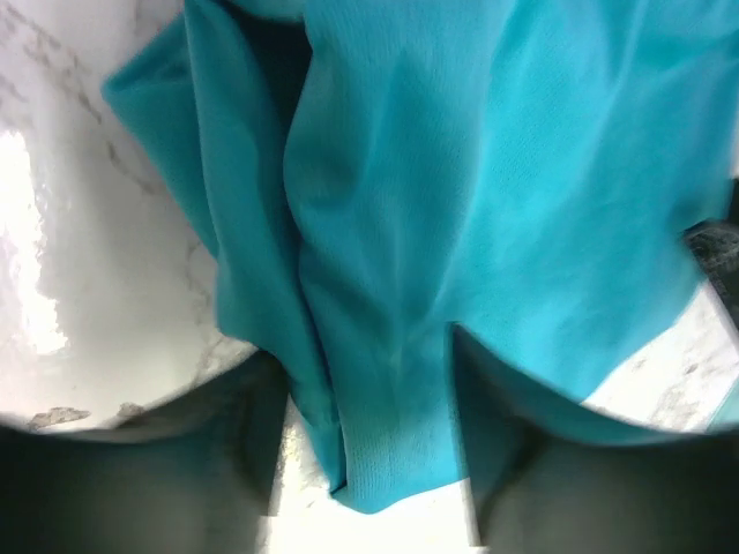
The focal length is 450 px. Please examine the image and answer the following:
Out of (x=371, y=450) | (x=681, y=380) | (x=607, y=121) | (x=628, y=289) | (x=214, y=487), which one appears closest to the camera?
(x=214, y=487)

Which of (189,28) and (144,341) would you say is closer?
(189,28)

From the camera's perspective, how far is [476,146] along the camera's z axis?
4.24 inches

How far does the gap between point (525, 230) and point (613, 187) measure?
0.164 feet

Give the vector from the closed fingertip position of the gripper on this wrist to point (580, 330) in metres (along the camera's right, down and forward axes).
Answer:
(0.091, 0.004, 0.047)

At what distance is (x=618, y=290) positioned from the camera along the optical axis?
199 millimetres

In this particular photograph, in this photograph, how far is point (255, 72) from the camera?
0.329 feet

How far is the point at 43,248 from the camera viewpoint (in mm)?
123

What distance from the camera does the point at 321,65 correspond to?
0.294 feet

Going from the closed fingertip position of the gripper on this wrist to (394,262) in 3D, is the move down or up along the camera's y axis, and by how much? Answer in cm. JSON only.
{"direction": "up", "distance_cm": 2.3}

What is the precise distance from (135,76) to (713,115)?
0.217 meters

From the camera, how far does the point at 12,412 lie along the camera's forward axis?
135mm

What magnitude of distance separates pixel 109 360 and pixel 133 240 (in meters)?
0.041

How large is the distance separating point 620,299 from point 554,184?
3.06 inches

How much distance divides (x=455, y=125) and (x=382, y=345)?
0.058m

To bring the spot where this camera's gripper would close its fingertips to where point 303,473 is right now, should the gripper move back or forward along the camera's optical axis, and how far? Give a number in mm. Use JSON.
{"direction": "forward", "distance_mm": 51}

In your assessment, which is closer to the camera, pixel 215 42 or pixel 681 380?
pixel 215 42

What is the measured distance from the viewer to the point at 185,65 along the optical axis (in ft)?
0.360

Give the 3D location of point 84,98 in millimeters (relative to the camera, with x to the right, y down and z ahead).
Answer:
(-75, -46, 115)

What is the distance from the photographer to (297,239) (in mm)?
110

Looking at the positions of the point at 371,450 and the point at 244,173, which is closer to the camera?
the point at 244,173

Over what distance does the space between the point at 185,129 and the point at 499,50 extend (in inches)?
3.29

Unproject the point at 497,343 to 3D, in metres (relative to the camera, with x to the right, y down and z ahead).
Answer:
(0.046, 0.024, 0.171)

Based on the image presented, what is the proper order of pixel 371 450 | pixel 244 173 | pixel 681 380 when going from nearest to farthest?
pixel 244 173
pixel 371 450
pixel 681 380

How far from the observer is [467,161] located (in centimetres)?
10.7

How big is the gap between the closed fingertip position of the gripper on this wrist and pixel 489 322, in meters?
0.045

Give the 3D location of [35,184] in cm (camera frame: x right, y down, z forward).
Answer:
(-8.9, -2.5, 11.7)
